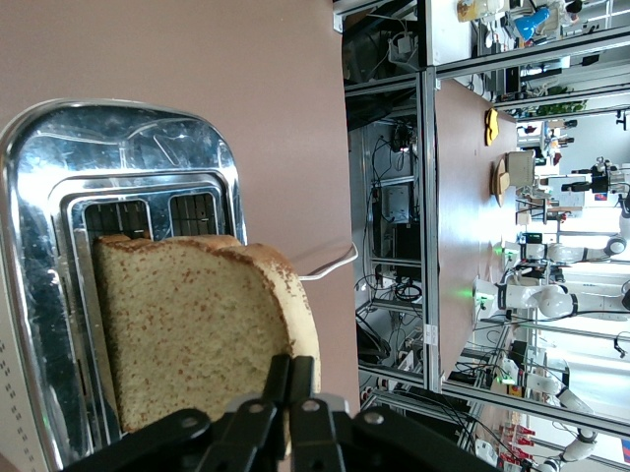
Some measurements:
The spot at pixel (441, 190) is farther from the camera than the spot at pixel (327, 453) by 127.2 centimeters.
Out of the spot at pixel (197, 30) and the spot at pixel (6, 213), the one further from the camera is the spot at pixel (197, 30).
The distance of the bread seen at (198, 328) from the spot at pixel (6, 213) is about 10.0 centimeters.
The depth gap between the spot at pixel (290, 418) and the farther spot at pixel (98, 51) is 25.5 centimeters.
